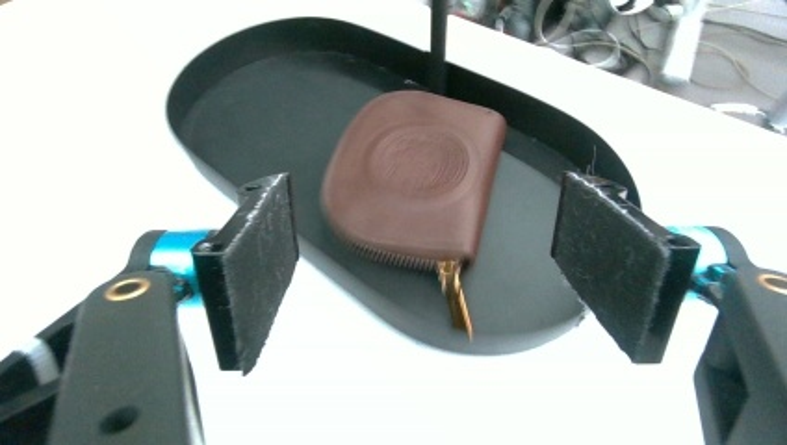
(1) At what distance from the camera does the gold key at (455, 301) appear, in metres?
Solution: 0.187m
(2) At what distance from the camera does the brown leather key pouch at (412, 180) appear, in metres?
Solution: 0.203m
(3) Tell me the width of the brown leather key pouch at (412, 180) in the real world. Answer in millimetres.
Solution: 86mm
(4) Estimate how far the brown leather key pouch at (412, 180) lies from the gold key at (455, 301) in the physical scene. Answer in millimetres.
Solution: 62mm
